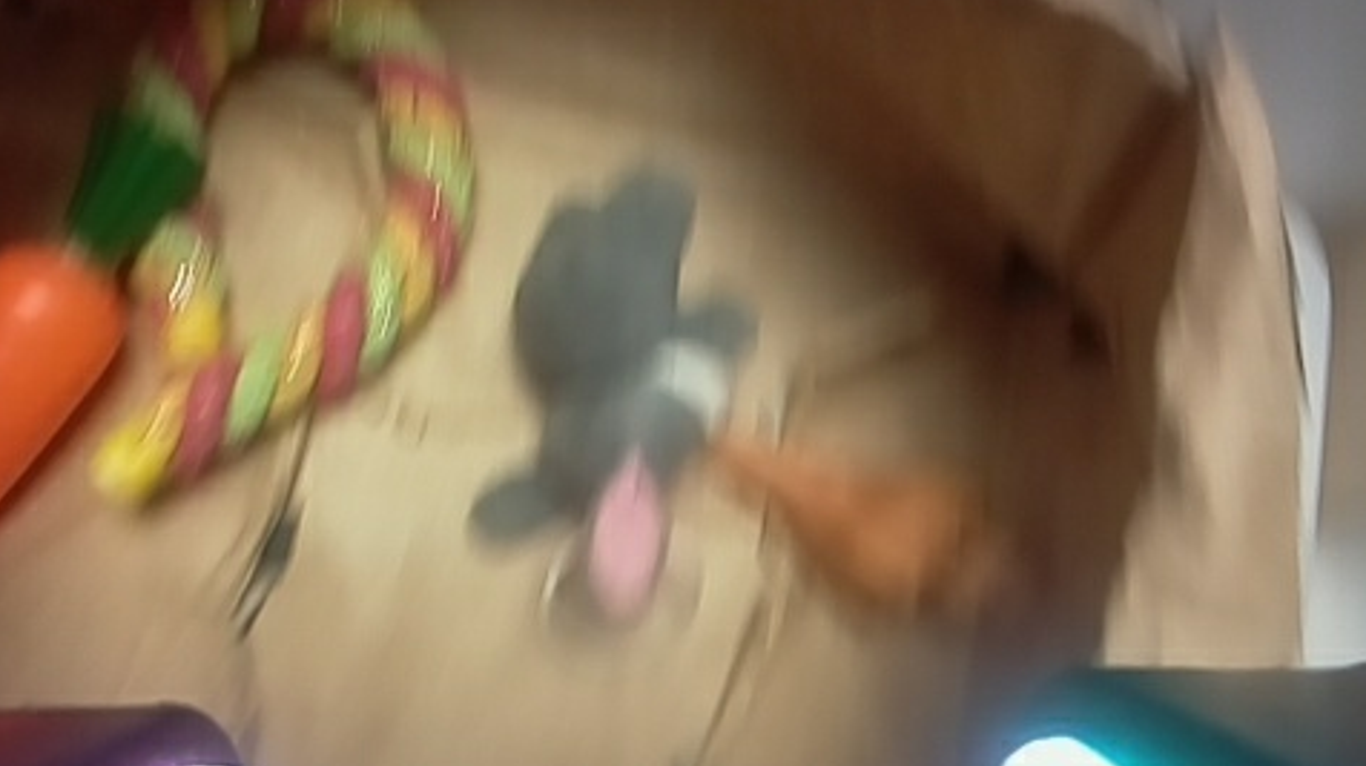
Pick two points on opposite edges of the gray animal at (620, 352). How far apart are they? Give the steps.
Physical size ≈ 7.7 cm
Edge pixels: (550, 522), (688, 191)
Apparent size = sqrt((688 - 550)^2 + (522 - 191)^2) = 359 px
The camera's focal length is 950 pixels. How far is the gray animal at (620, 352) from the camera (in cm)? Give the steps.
Distance = focal length * physical size / apparent size = 950 * 7.7 / 359 = 20.4 cm
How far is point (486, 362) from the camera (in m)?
0.216
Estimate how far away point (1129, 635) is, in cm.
11.9
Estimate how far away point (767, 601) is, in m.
0.214
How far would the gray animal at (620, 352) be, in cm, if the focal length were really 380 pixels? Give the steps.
Distance = focal length * physical size / apparent size = 380 * 7.7 / 359 = 8.2 cm
